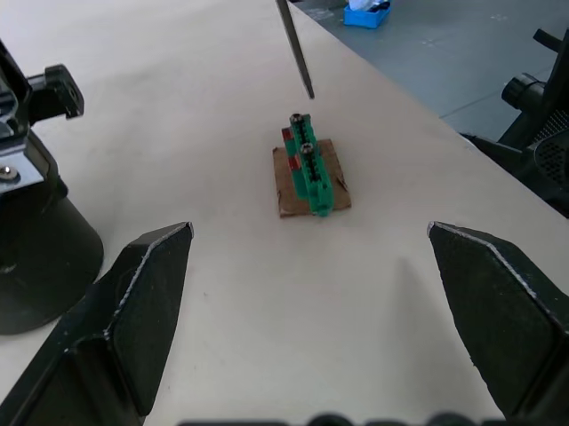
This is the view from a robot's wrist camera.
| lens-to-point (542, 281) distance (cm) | 6.3 |
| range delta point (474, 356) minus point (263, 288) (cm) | -4.0 |
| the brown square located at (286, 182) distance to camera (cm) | 14.4 |
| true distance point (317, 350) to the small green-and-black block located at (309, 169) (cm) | 6.4 |
